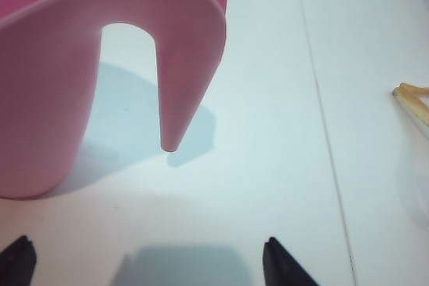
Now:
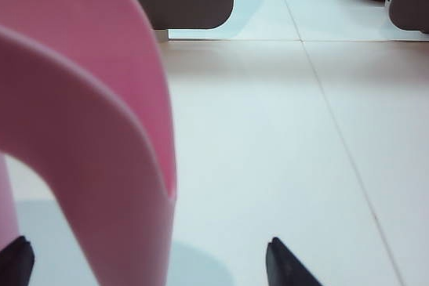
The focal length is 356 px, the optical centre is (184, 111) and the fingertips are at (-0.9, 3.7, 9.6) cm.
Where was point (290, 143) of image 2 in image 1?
[265, 26]
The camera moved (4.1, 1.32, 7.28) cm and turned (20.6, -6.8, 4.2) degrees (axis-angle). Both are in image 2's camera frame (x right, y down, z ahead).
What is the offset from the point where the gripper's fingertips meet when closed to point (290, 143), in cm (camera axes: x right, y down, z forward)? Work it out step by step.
In image 1: (265, 26)
Lens distortion: small
Without the rotation = (265, 26) rotated by (-20.6, 6.8, -4.2) degrees = (307, 148)
Disparity in x = 307 - 290 = 17 px
Pixels from centre = 307 - 184 = 123 px
Depth = (focal length × move right - pixels from centre × move ahead) / disparity = (356 × 4.1 - 123 × 7.28) / 17 = (1459.6 - 895.44) / 17 = 564.16 / 17 = 33.2 cm
Right of the camera = (x - centre x) × depth / focal length = (290 - 184) × 33.2 / 356 = 9.9 cm
Down from the camera = (y - centre y) × depth / focal length = (143 - 111) × 33.2 / 356 = 3.0 cm
From the fingertips = (right, down, depth) - fingertips = (9.9, 3.0, 33.2) - (-0.9, 3.7, 9.6) = (10.8, -0.7, 23.6) cm
Is that point where the fingertips would close? no
